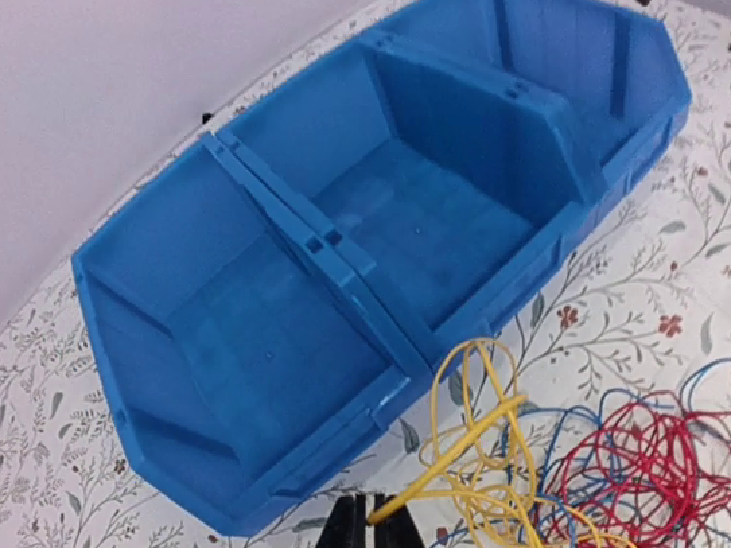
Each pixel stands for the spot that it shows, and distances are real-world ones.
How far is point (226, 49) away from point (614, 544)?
69.0 cm

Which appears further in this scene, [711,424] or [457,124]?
[457,124]

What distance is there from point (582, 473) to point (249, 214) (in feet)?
1.07

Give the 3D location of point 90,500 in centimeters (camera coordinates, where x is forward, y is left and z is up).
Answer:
(32.1, 24.2, -19.8)

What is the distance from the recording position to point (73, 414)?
38.0 cm

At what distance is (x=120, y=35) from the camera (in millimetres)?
468

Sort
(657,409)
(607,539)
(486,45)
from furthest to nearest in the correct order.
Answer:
(486,45) → (657,409) → (607,539)

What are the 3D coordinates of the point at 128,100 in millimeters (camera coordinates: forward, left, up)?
(522, 312, 229)

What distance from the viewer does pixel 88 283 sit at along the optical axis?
0.29m

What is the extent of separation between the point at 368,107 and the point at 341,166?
61mm

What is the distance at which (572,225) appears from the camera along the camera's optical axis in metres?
0.26

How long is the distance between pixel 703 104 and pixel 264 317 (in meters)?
0.46

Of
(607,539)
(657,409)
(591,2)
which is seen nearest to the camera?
(607,539)

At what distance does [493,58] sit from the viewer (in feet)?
1.47

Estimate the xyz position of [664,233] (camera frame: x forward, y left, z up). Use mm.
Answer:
(296, -225, 31)

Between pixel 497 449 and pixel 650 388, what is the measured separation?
10.6cm

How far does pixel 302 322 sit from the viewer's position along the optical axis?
0.34 metres

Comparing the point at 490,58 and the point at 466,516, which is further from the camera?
the point at 490,58

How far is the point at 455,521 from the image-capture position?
0.24 m

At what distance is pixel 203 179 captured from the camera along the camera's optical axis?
1.129 ft

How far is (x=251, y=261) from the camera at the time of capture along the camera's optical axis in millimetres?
397

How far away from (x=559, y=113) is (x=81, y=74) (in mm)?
537

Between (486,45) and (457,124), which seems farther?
(486,45)
